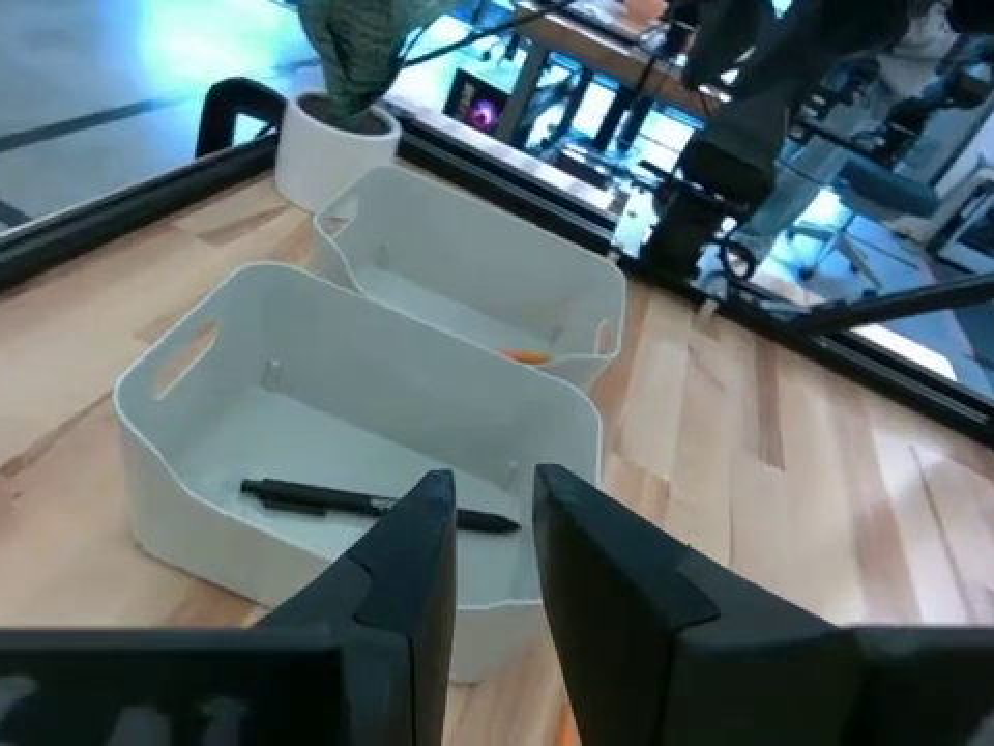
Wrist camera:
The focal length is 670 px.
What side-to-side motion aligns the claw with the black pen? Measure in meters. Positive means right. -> -0.080
